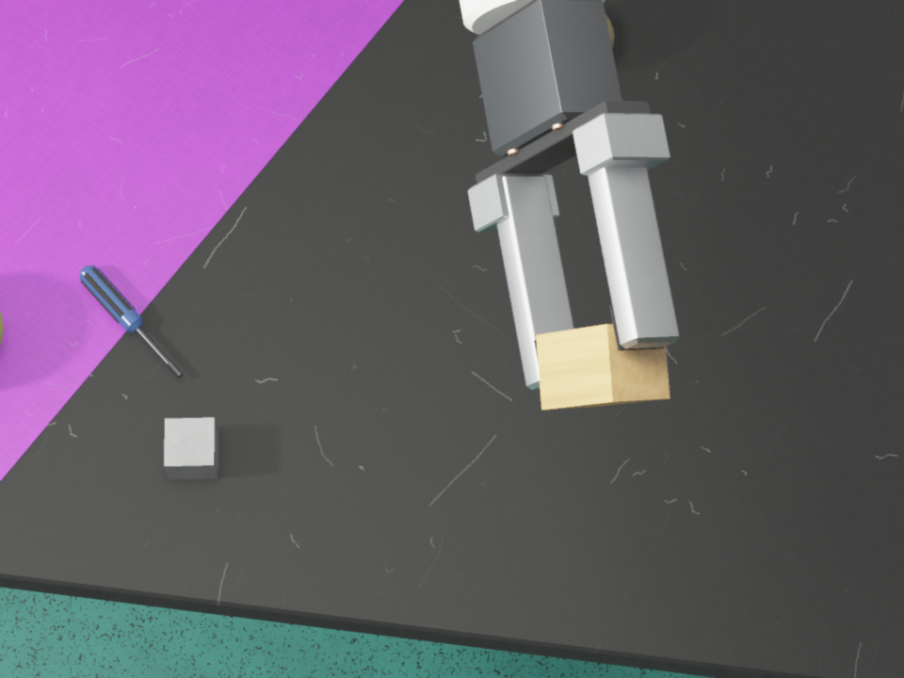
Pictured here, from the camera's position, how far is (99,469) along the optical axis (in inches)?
59.80

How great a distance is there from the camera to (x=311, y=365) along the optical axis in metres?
1.538

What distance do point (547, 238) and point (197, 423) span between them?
1.207 ft

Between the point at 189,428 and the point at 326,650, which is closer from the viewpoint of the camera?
the point at 189,428

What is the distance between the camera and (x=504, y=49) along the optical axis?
1.176 meters

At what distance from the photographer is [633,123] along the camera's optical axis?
112.9 centimetres

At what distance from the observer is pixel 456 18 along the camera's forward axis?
160.5 centimetres

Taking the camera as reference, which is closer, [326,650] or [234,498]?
[234,498]

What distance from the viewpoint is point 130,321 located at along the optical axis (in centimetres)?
153.3

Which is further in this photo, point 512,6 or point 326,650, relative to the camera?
point 326,650

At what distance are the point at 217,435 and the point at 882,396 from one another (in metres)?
0.373

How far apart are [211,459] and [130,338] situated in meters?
0.097

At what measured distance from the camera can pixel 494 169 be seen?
3.917 ft

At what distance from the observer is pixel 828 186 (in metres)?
1.571

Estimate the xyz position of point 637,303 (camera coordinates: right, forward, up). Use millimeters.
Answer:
(76, 1119, 14)

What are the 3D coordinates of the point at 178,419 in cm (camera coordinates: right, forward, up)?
(-15.0, 150.0, -4.4)

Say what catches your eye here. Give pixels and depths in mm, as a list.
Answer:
- cube [191,448]: 1494 mm
- block [597,370]: 1131 mm
